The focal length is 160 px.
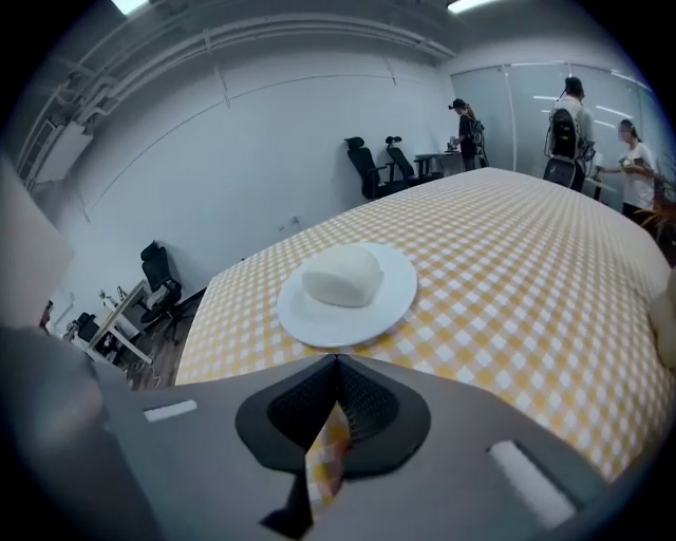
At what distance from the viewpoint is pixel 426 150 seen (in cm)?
219.6

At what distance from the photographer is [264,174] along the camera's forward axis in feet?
5.40

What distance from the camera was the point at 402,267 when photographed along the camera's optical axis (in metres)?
0.19

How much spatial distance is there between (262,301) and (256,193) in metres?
2.04

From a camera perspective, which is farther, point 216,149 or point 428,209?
point 216,149

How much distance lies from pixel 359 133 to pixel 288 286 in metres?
2.53

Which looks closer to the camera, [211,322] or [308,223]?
[211,322]

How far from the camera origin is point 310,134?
62.76 inches

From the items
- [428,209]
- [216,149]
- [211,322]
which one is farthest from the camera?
[216,149]

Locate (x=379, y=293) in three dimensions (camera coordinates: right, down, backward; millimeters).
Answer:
(44, 21, -174)

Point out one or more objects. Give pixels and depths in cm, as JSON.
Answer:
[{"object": "plate", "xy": [362, 323], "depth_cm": 15.0}]

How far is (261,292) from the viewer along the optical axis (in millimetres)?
238

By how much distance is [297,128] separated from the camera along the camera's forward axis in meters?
1.50

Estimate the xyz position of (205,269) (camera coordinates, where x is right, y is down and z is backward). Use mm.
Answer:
(-1887, -67, -1861)

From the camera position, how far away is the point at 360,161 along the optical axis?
1849 millimetres

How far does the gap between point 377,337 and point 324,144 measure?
235.3 centimetres

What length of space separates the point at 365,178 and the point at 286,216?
1.16m

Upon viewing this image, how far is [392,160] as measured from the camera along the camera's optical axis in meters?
2.12
